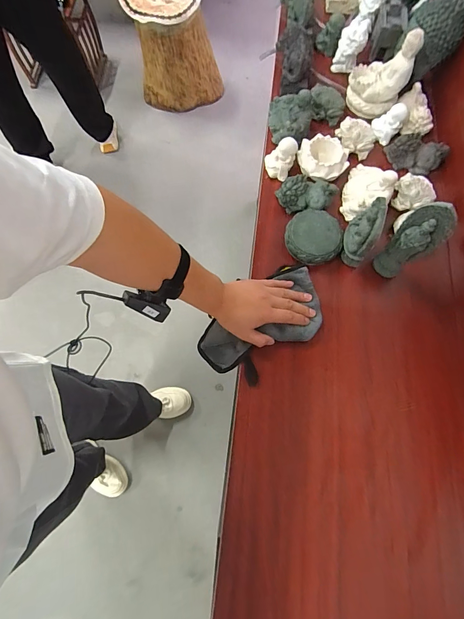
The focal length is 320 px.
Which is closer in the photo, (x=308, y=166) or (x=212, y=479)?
(x=308, y=166)

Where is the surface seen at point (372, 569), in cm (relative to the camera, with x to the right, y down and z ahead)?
(20.6, 38.0, 46.6)

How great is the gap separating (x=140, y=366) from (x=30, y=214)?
126.7 centimetres

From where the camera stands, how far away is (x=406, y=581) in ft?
1.520

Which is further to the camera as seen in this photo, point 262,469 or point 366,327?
point 366,327

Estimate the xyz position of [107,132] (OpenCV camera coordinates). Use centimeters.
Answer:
(-69.3, -98.3, 176.9)

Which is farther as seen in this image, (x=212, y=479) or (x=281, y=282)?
(x=212, y=479)

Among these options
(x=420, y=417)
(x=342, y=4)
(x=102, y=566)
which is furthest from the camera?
(x=102, y=566)

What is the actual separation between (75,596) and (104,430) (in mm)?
729

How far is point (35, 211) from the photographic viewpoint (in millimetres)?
275

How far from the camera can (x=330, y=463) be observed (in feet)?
1.702

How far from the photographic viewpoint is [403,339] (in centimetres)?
59.8

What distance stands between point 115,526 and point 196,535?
0.325 meters

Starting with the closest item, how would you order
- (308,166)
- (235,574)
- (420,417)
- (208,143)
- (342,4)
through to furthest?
(235,574) → (420,417) → (308,166) → (342,4) → (208,143)

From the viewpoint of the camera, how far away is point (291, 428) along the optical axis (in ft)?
1.775

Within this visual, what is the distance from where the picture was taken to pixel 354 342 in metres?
0.593

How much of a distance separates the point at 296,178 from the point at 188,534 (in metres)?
1.362

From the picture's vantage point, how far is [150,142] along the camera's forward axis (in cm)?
196.6

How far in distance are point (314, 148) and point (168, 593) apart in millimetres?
1584

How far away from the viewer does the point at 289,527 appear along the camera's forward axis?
1.656 feet

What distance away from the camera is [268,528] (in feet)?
1.665

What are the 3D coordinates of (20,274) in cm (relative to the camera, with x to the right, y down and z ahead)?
(-19.4, -3.2, 29.2)

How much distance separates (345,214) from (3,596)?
5.559 ft
